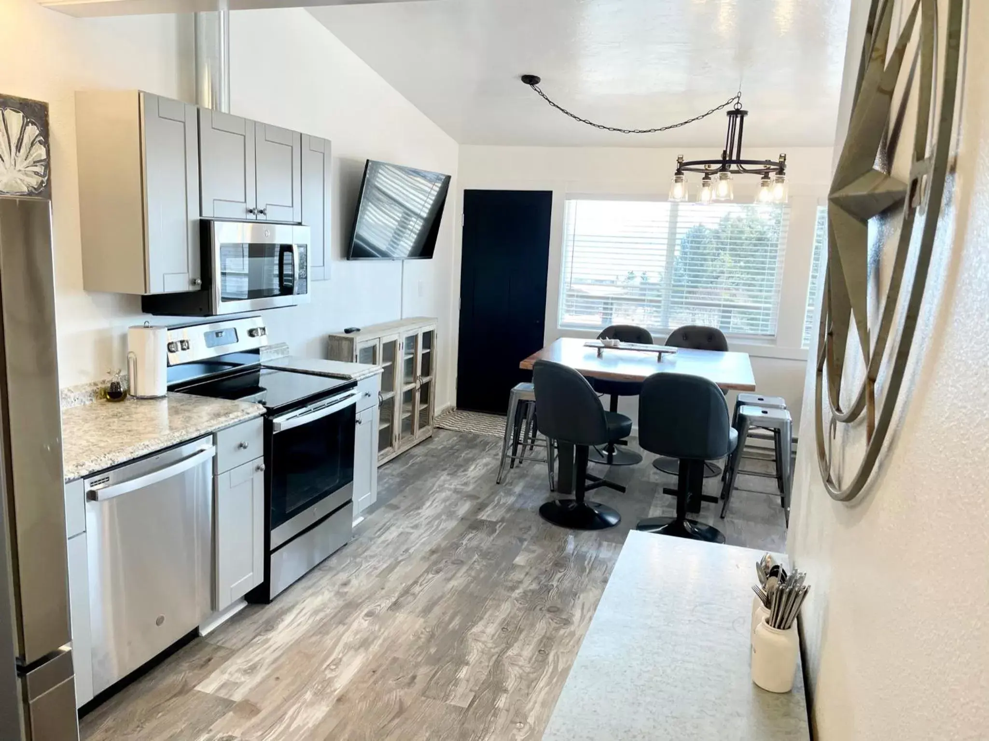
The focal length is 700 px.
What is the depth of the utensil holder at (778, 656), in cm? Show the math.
Edges: (777, 628), (772, 692)
Actual size ≈ 11.8 cm
Size in pixels = √((777 - 772)² + (692 - 628)²) = 64 px
Distance = focal length · actual size / size in pixels = 700 · 11.8 / 64 = 129.1 cm
